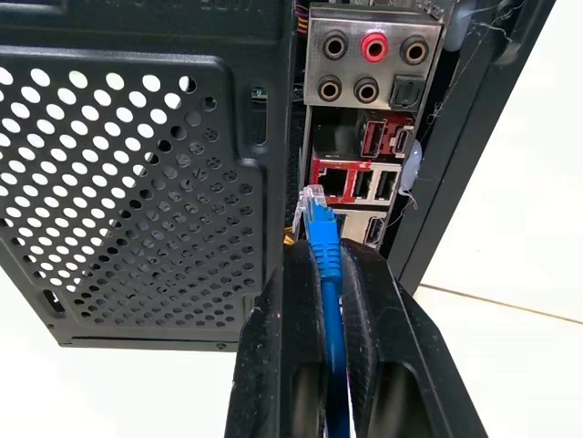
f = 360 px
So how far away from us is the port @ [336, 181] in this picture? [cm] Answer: around 13.7cm
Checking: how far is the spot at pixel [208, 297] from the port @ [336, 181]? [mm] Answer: around 87mm
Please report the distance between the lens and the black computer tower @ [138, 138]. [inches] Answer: around 4.6in
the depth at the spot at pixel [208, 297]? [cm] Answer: around 17.5cm
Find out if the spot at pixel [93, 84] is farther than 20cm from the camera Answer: no
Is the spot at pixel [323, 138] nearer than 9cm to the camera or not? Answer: no
